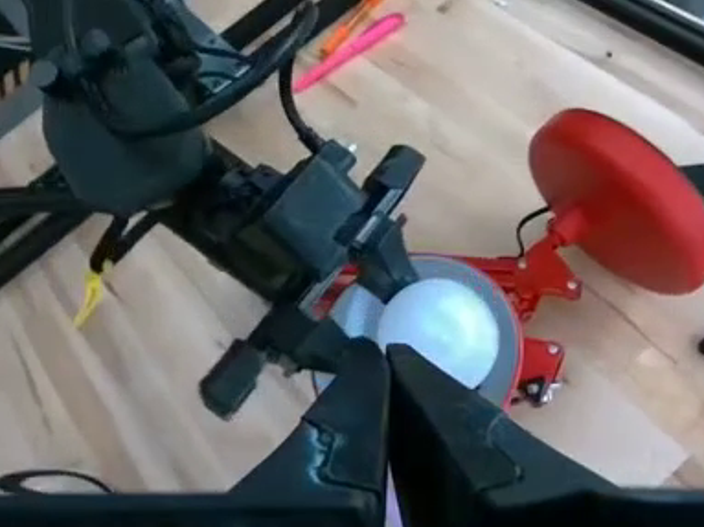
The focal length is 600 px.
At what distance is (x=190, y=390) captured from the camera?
50.5 cm

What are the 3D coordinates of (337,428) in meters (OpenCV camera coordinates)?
(-0.002, 0.020, 0.071)

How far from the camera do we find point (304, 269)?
0.293 meters

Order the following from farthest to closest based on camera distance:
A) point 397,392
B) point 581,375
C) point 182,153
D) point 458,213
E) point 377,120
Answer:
point 377,120, point 458,213, point 581,375, point 182,153, point 397,392

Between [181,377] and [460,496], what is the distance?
48.2 centimetres

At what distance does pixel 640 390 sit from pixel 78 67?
0.406 m

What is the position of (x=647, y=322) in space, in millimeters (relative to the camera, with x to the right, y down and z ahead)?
(219, 44, 449)

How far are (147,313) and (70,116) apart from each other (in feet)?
1.082

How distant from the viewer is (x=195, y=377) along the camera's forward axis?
509 mm

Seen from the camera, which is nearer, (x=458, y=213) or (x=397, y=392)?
(x=397, y=392)

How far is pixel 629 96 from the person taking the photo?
0.536m

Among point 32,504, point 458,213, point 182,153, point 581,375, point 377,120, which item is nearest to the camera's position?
point 32,504

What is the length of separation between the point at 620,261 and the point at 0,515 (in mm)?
439

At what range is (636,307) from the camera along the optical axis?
0.455 meters

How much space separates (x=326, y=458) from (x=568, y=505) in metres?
0.028

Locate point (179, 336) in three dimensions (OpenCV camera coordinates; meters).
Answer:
(-0.155, 0.066, 0.530)

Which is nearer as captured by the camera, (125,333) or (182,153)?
(182,153)

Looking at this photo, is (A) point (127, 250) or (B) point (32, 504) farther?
(A) point (127, 250)

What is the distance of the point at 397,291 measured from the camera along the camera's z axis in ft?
1.090

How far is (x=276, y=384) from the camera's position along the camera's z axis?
490mm

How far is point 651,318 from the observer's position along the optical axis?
450mm

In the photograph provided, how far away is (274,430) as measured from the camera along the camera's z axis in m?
0.474

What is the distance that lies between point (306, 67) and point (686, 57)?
360mm
